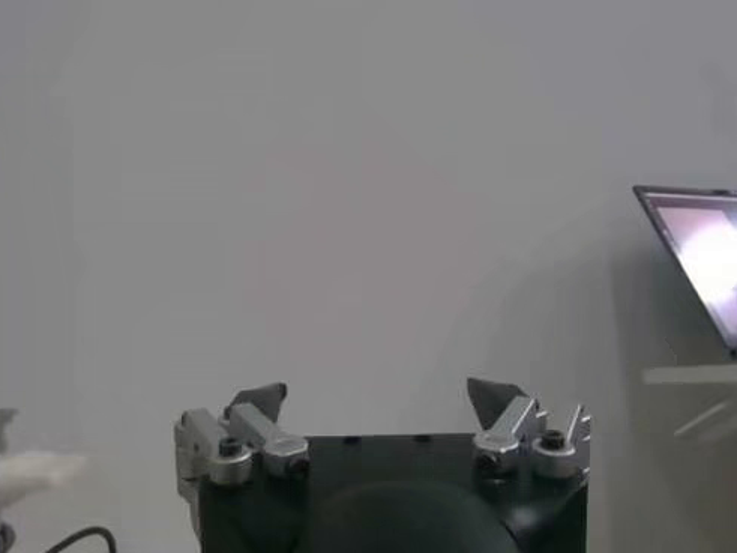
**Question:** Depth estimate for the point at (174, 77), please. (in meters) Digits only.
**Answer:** 0.641

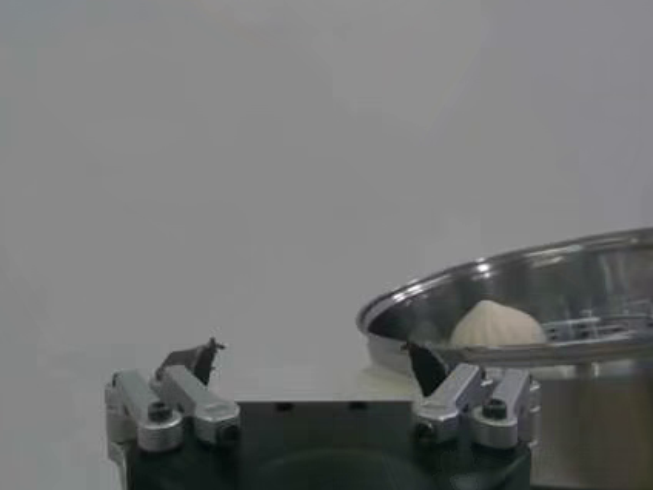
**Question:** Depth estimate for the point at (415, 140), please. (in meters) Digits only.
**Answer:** 0.692

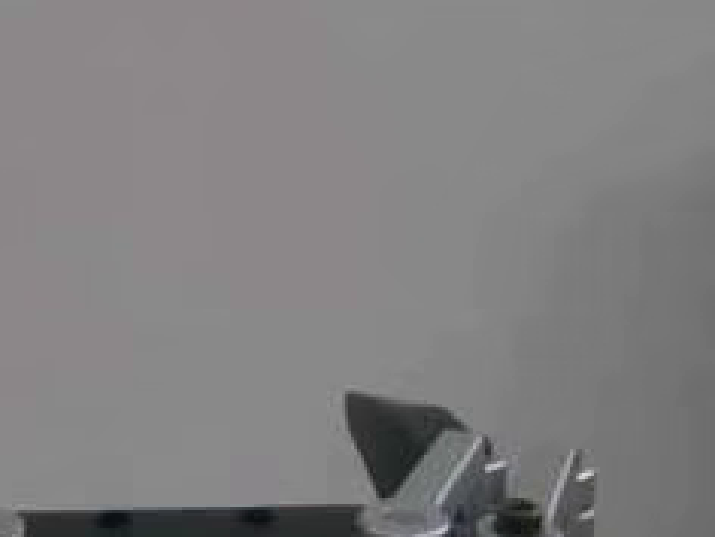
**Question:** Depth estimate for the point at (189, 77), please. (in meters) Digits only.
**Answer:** 0.638

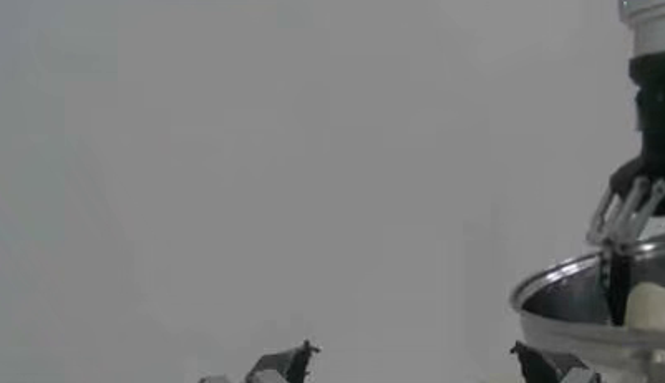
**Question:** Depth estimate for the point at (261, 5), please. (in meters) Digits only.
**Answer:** 0.632

